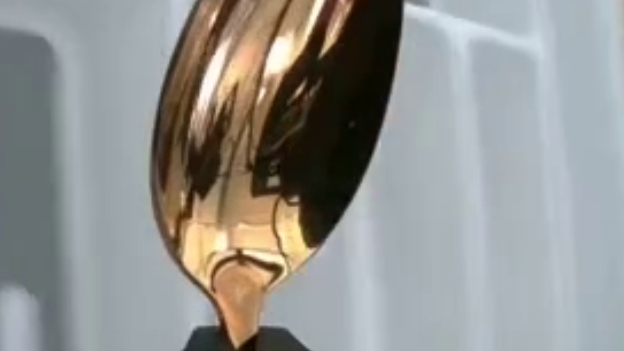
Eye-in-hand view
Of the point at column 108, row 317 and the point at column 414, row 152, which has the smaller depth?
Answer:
The point at column 108, row 317.
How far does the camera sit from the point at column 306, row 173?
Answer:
~10.4 centimetres.
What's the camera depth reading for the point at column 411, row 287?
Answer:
~27.3 centimetres.
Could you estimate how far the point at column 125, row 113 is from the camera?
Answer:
~19.5 centimetres.
